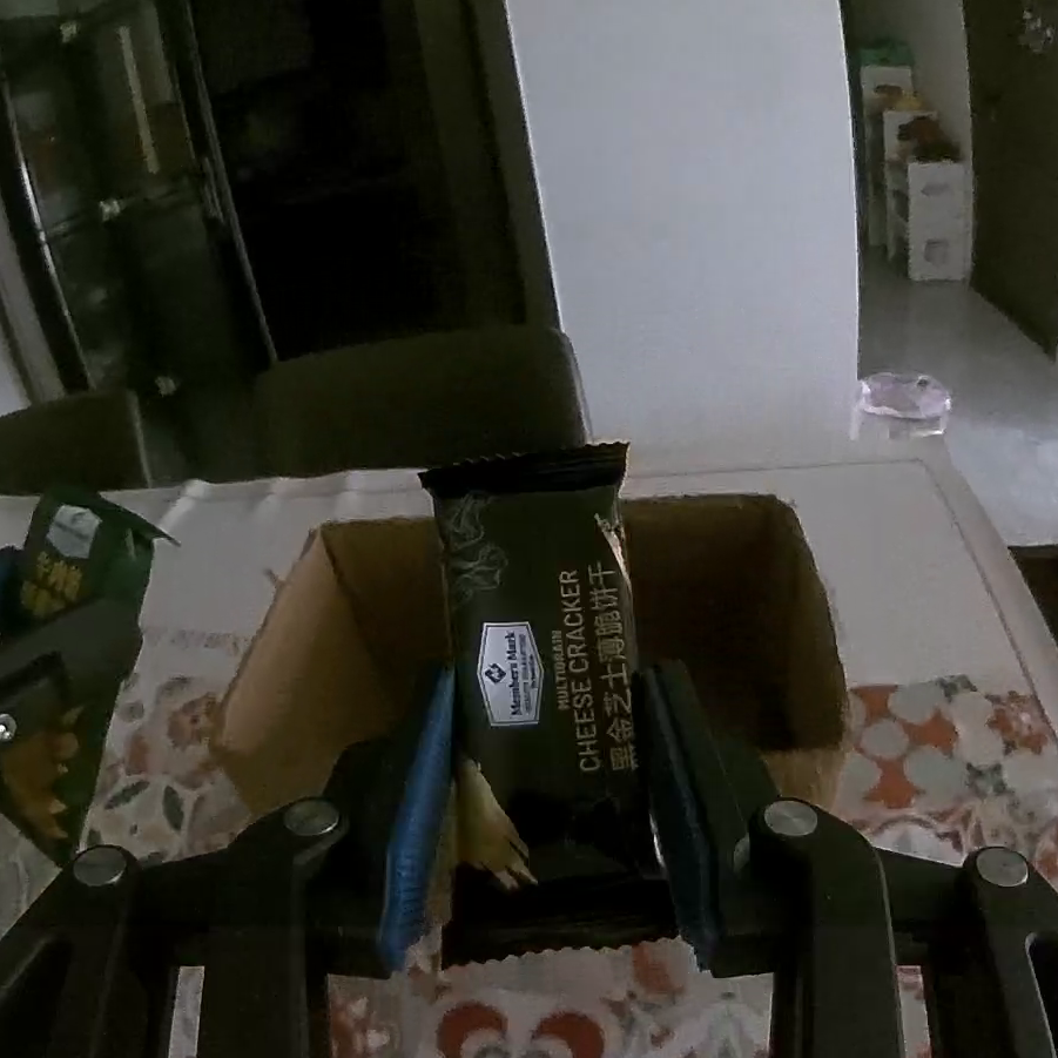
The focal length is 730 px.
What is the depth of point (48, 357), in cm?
170.6
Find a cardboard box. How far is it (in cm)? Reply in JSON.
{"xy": [729, 597], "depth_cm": 34.5}
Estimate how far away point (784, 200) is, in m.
1.21
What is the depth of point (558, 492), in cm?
13.2
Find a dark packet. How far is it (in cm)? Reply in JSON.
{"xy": [540, 622], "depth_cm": 12.1}
